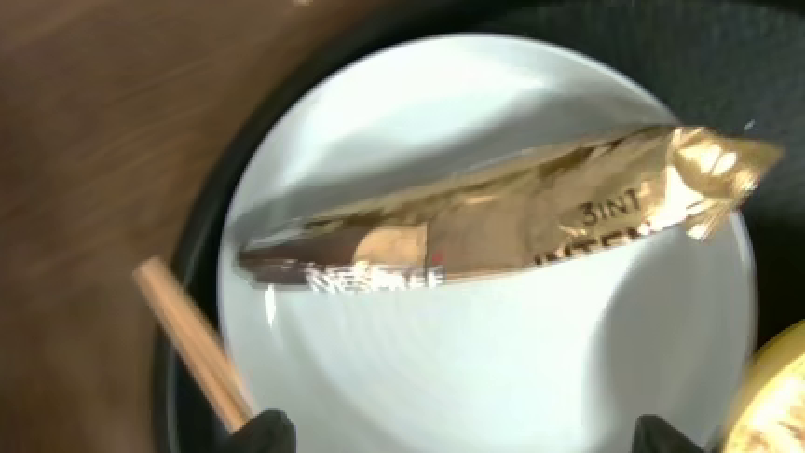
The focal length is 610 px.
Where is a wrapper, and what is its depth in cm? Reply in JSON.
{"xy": [580, 196], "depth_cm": 18.1}
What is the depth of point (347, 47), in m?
0.214
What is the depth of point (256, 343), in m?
0.240
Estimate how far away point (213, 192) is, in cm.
22.8
